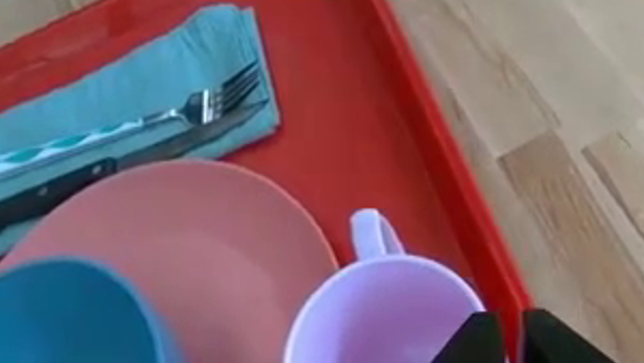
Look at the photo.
Checking the teal napkin at x=61, y=121 against the spot at pixel x=153, y=327, the one with less depth is the spot at pixel x=153, y=327.
The straight-line distance between the spot at pixel x=41, y=71 and the teal napkin at x=61, y=121 is 6.0cm.
From the viewpoint of this photo, the spot at pixel x=318, y=273 is 38.7cm away.
The z-distance from the camera to the spot at pixel x=230, y=252 is 42.3cm.
